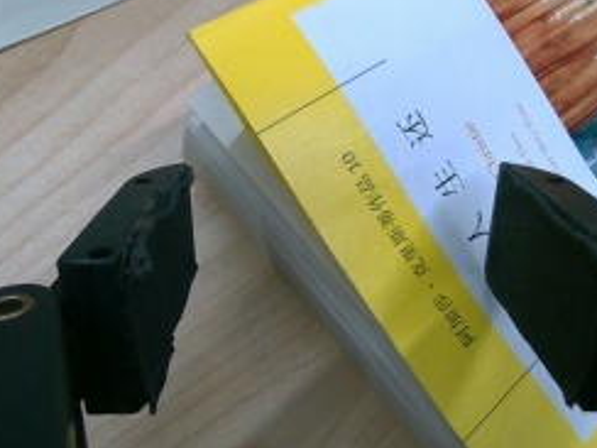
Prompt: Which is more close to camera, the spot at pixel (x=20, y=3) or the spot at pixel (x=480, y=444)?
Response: The spot at pixel (x=480, y=444)

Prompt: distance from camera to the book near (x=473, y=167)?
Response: 11.2 cm

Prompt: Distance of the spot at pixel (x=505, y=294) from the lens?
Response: 9.3 cm

